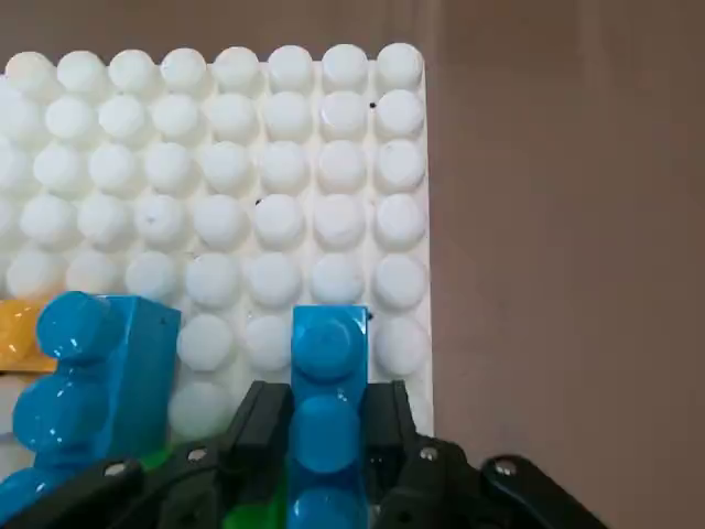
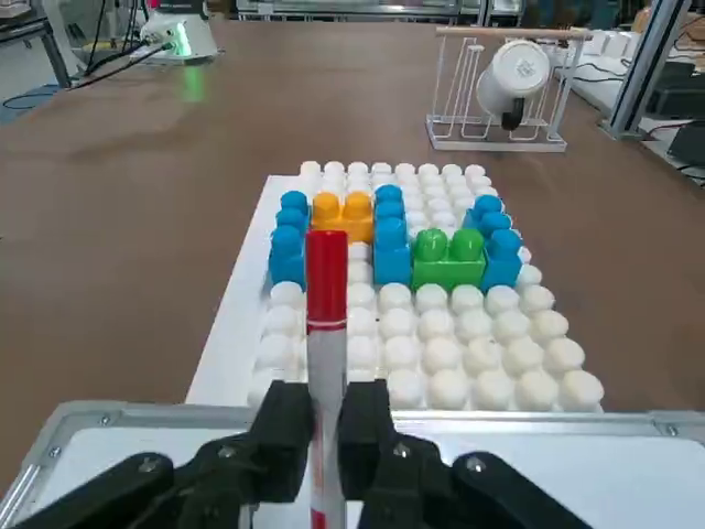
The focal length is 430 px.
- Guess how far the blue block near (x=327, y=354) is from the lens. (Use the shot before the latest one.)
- Approx. 135 mm.
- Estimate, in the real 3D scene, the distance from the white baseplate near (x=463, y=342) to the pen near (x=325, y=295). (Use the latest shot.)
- Approx. 232 mm.
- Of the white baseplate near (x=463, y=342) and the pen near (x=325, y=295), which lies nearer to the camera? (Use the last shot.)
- The pen.
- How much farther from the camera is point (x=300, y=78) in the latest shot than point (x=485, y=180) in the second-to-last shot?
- 774 mm.
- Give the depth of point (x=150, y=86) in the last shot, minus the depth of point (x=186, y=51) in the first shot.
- 706 mm.
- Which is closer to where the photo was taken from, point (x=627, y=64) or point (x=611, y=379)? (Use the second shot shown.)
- Point (x=611, y=379).
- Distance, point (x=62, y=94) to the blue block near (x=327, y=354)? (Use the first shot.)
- Approx. 242 mm.
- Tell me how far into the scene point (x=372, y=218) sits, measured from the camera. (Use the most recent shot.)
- Approx. 414 mm.
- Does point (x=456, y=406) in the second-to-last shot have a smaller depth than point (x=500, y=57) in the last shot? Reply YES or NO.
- YES.
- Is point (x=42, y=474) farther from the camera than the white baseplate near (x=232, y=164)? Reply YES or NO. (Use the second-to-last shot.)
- NO.
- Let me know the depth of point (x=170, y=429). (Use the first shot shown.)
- Approx. 197 mm.
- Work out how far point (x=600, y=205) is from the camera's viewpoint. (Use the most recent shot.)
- Approx. 581 mm.
